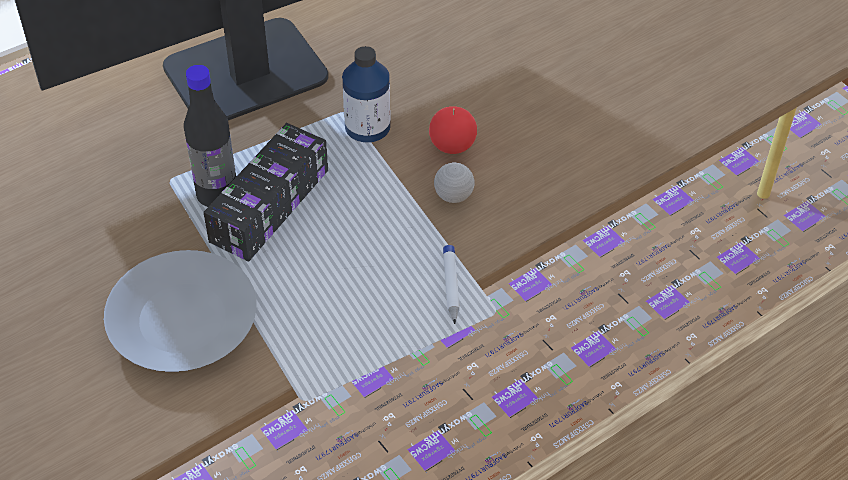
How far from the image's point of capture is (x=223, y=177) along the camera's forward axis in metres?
1.854

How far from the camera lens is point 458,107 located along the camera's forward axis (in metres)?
1.944

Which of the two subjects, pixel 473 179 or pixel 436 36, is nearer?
pixel 473 179

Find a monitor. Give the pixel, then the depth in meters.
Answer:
(159, 24), 1.918 meters

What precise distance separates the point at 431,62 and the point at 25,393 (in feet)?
2.629

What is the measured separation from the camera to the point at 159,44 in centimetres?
194.4

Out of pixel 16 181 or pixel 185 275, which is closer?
pixel 185 275

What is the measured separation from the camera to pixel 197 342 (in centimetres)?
174.2

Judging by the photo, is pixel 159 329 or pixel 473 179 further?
pixel 473 179

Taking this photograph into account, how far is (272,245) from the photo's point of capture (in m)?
1.852

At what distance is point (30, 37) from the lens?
182.2 centimetres

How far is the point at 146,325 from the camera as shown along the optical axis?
69.23 inches

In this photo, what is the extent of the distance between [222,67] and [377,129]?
282 mm

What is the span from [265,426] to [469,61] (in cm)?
87.4

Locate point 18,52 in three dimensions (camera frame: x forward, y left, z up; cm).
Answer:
(257.4, 77.6, 35.9)

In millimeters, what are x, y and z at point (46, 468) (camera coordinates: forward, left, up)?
(1625, 456, -276)

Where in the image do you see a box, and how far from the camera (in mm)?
(266, 191), 1829 mm

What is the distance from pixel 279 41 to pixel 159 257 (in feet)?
1.529

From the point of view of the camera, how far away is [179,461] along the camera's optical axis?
1.652m
